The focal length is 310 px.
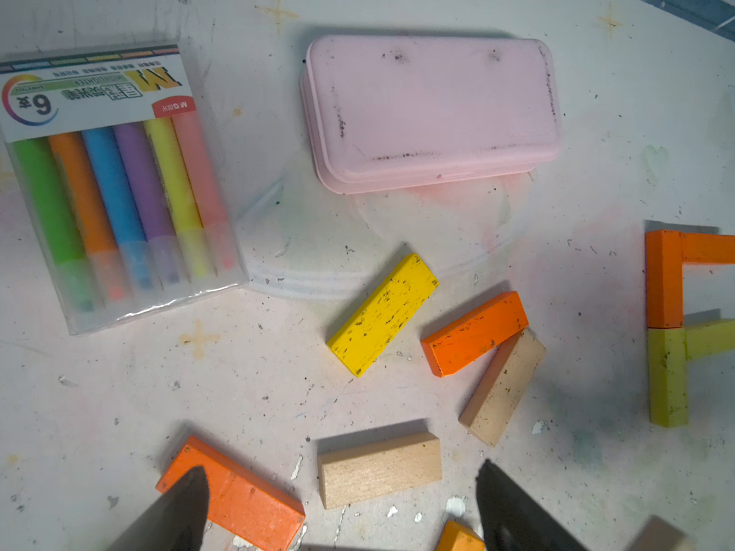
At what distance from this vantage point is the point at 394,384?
231mm

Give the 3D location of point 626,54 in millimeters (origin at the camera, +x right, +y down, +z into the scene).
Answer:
(252, -202, 341)

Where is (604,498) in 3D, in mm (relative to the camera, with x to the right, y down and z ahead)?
(221, 196, 297)

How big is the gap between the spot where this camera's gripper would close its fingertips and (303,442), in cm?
12.9

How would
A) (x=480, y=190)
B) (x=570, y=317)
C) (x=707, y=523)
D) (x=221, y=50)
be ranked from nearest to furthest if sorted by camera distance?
(x=221, y=50) → (x=480, y=190) → (x=570, y=317) → (x=707, y=523)

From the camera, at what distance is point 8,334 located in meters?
0.153

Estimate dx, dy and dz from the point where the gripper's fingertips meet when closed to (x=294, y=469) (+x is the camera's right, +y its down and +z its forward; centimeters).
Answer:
(-4.2, 6.8, 10.9)

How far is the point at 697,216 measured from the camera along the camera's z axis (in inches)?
14.41

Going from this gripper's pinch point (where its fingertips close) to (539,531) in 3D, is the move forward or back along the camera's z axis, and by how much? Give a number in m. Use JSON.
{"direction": "back", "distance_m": 0.025}

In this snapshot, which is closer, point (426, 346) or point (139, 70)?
point (139, 70)

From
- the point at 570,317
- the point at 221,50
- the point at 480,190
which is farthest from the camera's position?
the point at 570,317

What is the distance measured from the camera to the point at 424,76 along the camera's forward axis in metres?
0.222

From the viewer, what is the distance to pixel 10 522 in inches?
5.73

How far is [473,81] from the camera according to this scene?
0.770 feet

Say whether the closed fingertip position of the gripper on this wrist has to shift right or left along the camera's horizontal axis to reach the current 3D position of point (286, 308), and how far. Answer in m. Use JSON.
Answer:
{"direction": "left", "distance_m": 0.048}

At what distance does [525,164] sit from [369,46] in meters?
0.143

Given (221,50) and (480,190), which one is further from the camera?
(480,190)

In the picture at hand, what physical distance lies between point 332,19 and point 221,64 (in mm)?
88

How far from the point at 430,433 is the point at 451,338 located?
6.9 cm

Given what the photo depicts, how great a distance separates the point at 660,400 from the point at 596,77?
11.61 inches

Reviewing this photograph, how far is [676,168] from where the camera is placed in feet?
1.175

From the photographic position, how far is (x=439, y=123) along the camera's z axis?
223 mm

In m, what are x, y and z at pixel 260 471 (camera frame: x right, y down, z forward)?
(-0.071, 0.122, 0.193)

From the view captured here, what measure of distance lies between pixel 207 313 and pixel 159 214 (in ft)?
0.203

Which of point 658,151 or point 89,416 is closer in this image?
point 89,416

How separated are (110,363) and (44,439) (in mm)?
50

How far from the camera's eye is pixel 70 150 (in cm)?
16.0
